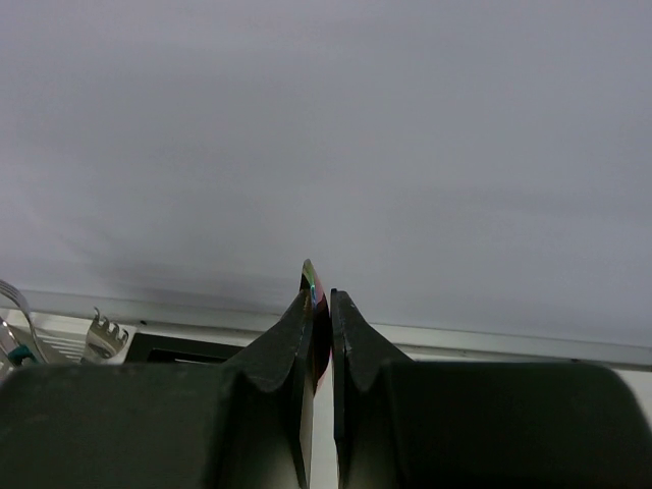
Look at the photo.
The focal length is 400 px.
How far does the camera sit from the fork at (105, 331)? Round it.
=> Roughly 24cm.
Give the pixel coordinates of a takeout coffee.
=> I can't tell, because I don't see any takeout coffee.
